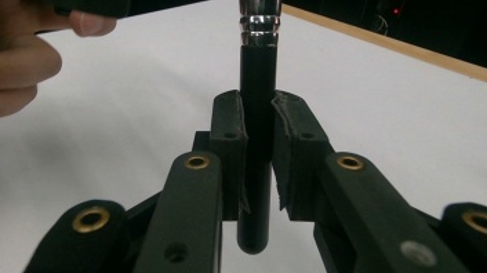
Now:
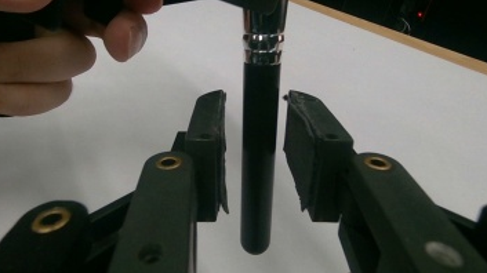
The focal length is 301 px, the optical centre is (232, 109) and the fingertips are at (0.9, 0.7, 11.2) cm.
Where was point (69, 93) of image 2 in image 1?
[35, 94]
